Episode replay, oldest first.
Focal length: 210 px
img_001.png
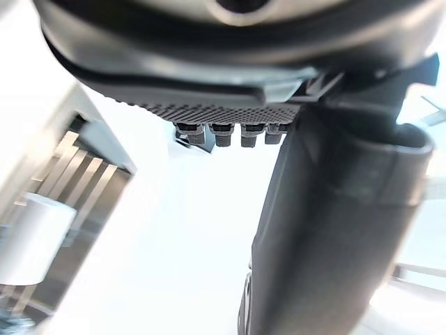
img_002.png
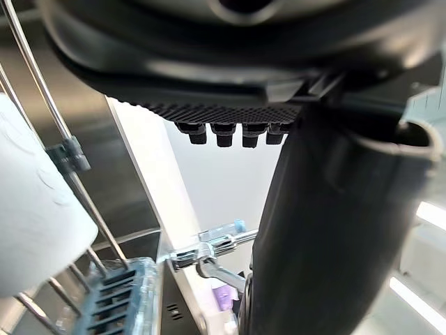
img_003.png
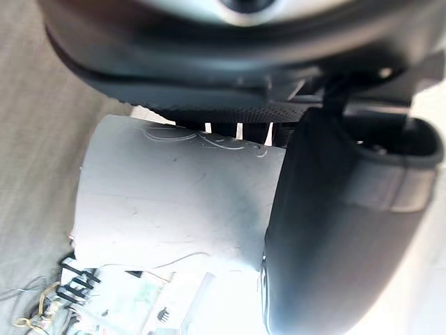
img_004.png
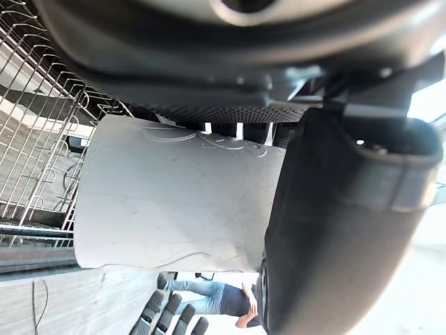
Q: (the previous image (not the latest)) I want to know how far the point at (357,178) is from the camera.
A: about 4.1 centimetres
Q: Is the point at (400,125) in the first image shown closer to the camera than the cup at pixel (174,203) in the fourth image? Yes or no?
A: yes
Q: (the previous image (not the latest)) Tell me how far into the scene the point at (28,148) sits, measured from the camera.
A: about 81.5 centimetres
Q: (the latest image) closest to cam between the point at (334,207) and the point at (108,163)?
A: the point at (334,207)
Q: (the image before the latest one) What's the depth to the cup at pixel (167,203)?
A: about 8.2 centimetres
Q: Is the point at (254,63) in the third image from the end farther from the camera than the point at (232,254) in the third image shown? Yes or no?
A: no
